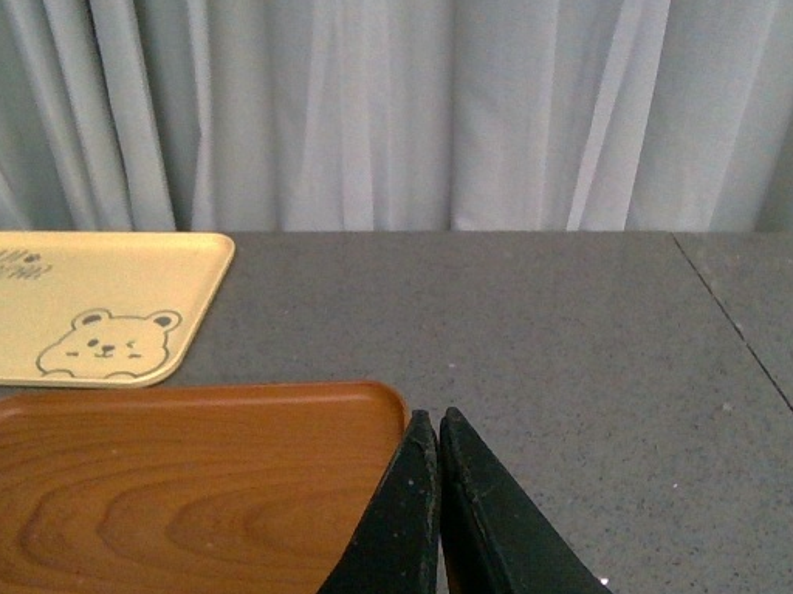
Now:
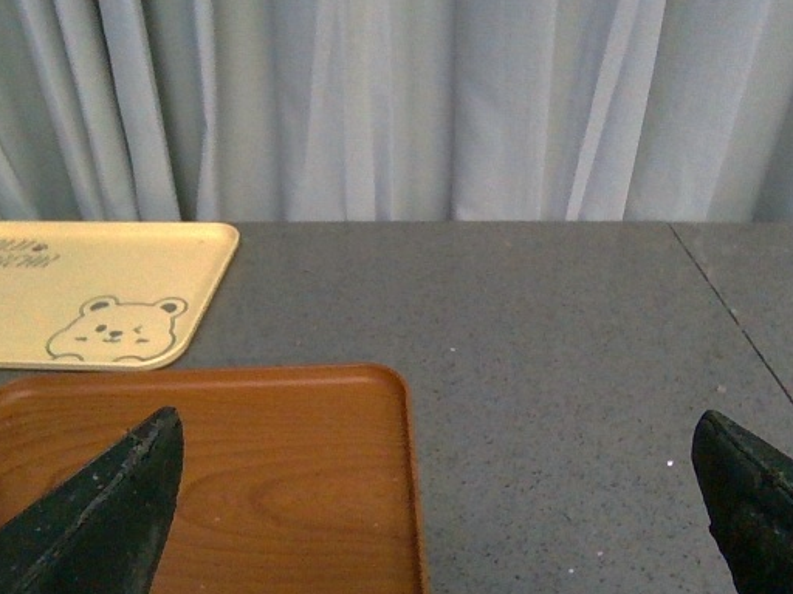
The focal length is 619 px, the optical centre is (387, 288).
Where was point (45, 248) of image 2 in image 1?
[37, 259]
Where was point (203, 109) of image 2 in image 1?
[198, 118]
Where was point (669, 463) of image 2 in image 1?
[674, 485]
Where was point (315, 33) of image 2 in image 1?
[311, 41]
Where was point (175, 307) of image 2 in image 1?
[169, 320]
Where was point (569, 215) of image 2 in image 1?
[570, 225]
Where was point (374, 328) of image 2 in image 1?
[371, 343]
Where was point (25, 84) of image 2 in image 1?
[17, 93]
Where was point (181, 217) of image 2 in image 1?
[176, 227]
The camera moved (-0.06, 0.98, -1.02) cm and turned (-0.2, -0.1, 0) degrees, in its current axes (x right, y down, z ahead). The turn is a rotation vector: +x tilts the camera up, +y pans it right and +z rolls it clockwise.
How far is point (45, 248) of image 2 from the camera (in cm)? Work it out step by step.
Match in image 1: (37, 259)
Lens distortion: small
Corrected for the turn = (37, 259) rotated by (0.2, 0.1, 0) degrees = (38, 257)
Parallax in y = 257 - 248 = 9 px, too small to triangulate
Depth ≈ 64.6 cm
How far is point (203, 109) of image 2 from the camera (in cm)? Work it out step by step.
Match in image 1: (198, 118)
Lens distortion: small
Corrected for the turn = (198, 118) rotated by (0.2, 0.1, 0) degrees = (199, 116)
Parallax in y = 116 - 109 = 7 px, too small to triangulate
Depth ≈ 61.2 cm
